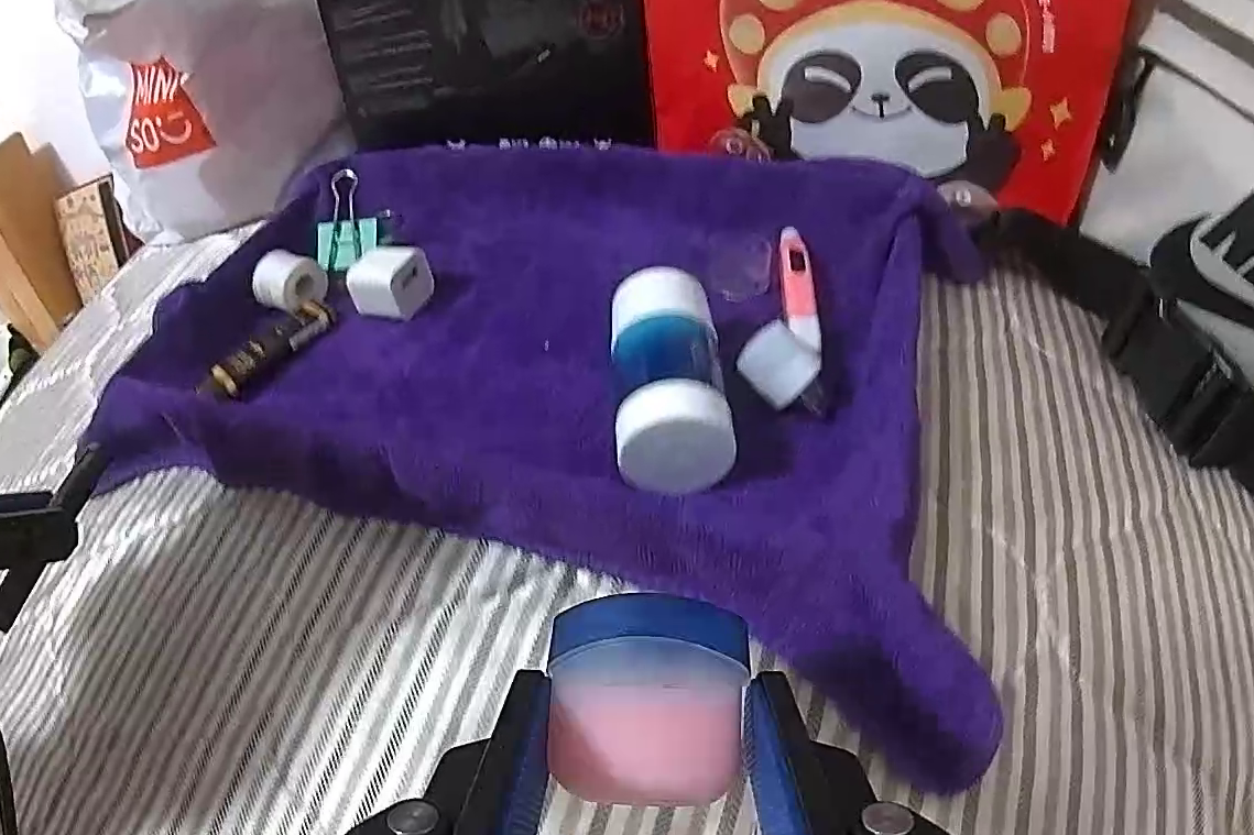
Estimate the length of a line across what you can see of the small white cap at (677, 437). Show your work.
Physical span ≈ 3.4 cm
Edges: (615, 437), (734, 437)
Apparent span = 734 - 615 = 119 px
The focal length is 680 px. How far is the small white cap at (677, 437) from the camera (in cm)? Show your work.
Depth = focal length × physical span / apparent span = 680 × 3.4 / 119 = 19.4 cm
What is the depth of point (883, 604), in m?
0.155
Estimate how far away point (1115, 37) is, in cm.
19.1
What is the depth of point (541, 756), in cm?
10.4
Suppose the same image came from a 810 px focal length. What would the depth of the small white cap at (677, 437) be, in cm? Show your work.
Depth = focal length × physical span / apparent span = 810 × 3.4 / 119 = 23.1 cm
